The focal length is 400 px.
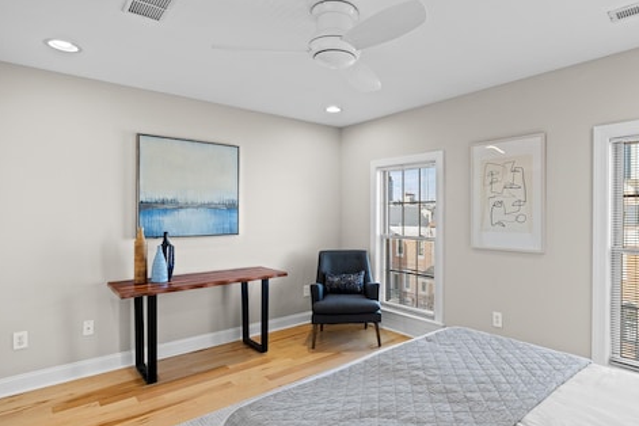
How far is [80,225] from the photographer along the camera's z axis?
3.48 meters

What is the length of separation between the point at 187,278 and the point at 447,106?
2915 mm

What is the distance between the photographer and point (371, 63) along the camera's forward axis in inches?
115

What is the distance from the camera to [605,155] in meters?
2.66

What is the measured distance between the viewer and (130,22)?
2.47 meters

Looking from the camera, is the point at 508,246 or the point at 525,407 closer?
the point at 525,407

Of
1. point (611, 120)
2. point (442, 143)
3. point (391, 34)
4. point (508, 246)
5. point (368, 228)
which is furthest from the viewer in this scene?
point (368, 228)

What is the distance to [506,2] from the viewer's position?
2034mm

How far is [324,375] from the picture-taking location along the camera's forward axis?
184cm

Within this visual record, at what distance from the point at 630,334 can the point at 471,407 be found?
206cm

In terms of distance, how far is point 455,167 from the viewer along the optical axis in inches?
147

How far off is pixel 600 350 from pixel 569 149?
1.51 m

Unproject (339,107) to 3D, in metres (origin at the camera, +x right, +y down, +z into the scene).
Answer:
(0.23, -1.10, 4.17)

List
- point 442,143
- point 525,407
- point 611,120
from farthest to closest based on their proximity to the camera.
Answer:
1. point 442,143
2. point 611,120
3. point 525,407

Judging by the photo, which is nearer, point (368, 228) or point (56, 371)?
point (56, 371)

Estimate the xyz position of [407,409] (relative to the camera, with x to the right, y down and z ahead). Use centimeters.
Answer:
(34, 75, 147)

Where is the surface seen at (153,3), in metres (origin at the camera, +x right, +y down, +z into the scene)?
(-0.86, -1.11, 2.23)

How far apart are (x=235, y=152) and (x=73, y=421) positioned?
258 cm

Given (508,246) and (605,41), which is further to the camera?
(508,246)

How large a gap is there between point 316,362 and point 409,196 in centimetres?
202

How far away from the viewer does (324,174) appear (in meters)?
4.99

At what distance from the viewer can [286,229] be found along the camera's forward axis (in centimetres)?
467

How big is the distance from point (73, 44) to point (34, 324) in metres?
2.11
